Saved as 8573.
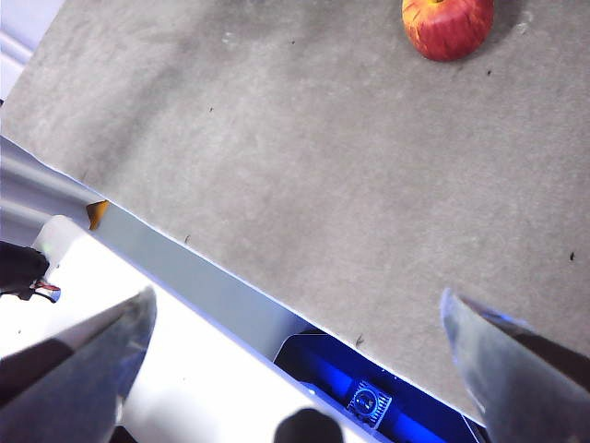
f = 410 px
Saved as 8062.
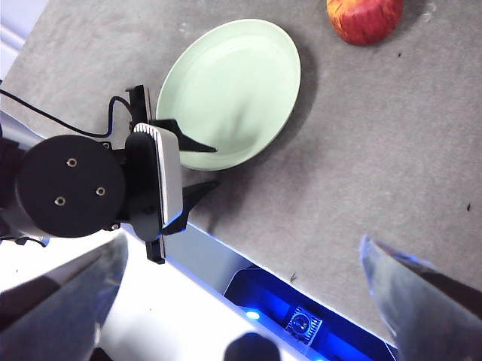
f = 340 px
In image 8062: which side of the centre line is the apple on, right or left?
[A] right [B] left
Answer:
A
